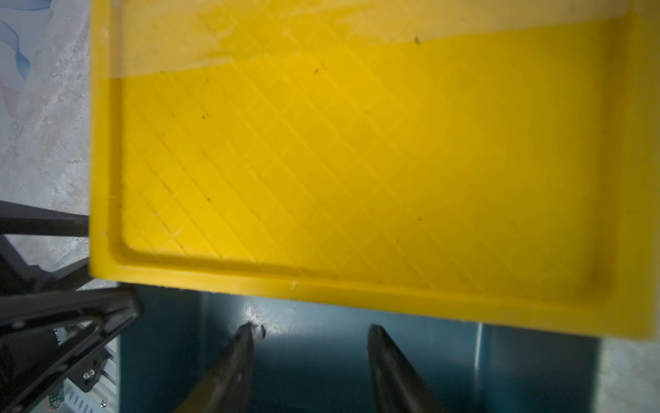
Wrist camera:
[request] Camera-to-spot at pixel (83, 205) range?
[reply] 360 millimeters
[request] Determine whether the spot at pixel (195, 95) is positioned at a distance of less than 200 millimeters from the camera. Reply YES or NO.
[reply] YES
[request] What is the depth value of the spot at pixel (101, 36)?
[reply] 91 millimeters
[request] i need the depth for the spot at pixel (150, 167)
[reply] 91 millimeters
[request] Give me the depth of the spot at pixel (191, 72).
[reply] 88 millimeters
[request] Depth to the spot at pixel (212, 143), please.
[reply] 87 millimeters
[request] Distance from camera to the spot at pixel (508, 259): does it exceed 100 millimeters? Reply YES or NO.
[reply] NO
[request] how far the spot at pixel (101, 36) from the spot at pixel (212, 143)
[reply] 61 millimeters
